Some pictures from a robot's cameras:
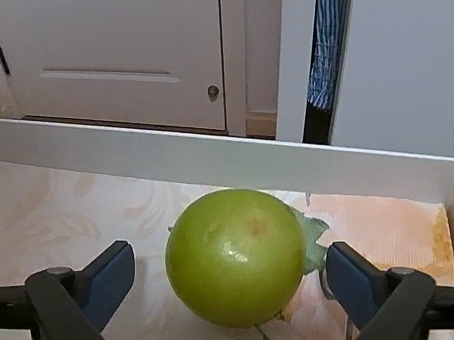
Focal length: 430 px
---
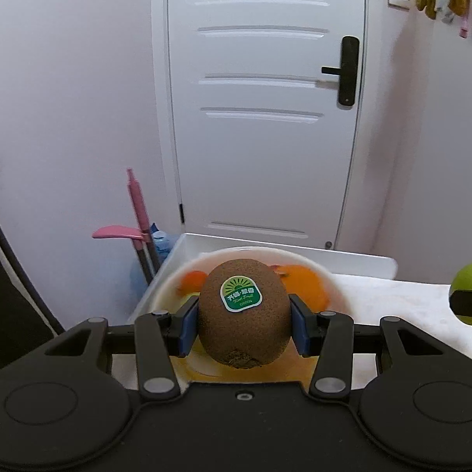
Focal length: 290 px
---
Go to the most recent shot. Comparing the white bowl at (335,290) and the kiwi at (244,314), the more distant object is the white bowl.
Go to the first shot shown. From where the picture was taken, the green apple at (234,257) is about 14 centimeters away.
